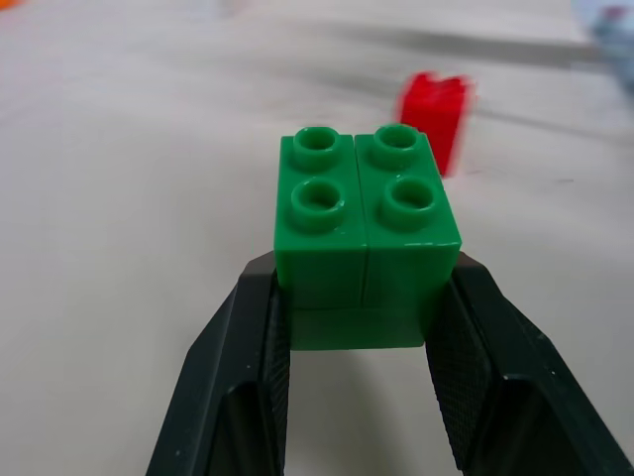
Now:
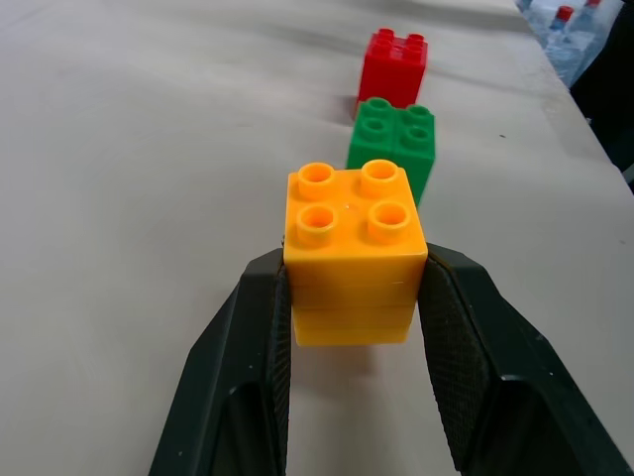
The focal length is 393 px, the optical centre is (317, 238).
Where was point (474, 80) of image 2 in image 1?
[530, 121]
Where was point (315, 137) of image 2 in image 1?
hidden
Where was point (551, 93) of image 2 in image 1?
[624, 133]
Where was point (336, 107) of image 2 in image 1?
hidden
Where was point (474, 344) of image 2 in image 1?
on the gripper
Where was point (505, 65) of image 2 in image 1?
[569, 103]
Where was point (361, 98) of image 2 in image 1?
hidden
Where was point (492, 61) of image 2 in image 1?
[553, 99]
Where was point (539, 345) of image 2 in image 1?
on the gripper
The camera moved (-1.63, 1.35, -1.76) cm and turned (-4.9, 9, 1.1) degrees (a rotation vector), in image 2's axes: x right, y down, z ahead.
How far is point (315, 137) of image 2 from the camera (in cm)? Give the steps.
In image 1: hidden, so can't triangulate
Depth by eye ≈ 20.7 cm
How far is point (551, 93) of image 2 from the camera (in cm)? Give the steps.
In image 1: (624, 133)
Lens distortion: too large to triangulate
Depth by eye ≈ 26.5 cm
